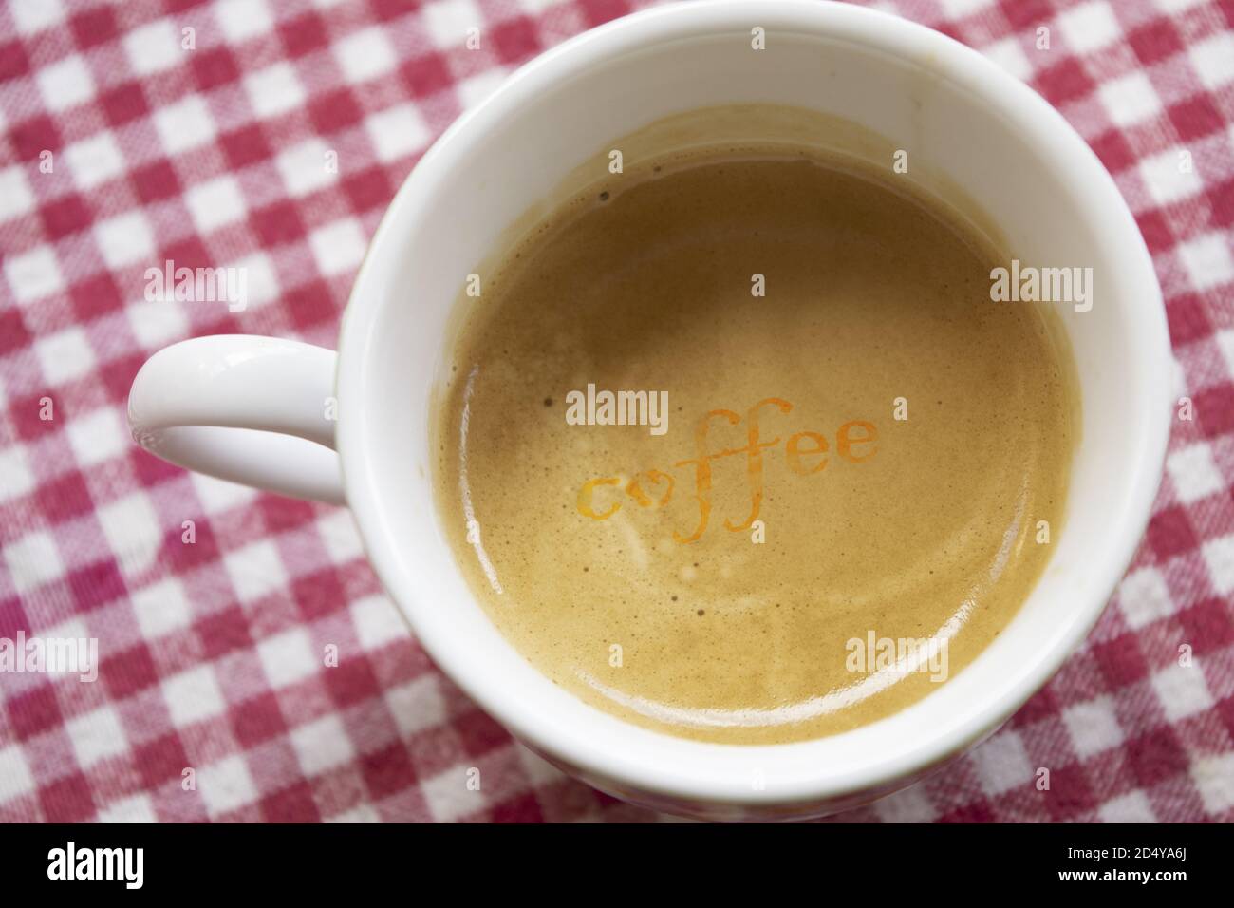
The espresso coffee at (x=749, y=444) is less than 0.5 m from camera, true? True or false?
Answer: true
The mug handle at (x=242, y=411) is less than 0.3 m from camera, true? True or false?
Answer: true
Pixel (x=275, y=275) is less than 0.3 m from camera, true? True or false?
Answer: true
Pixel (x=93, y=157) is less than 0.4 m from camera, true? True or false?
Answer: true
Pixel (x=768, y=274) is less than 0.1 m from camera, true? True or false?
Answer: false
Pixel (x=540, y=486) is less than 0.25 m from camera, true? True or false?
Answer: true
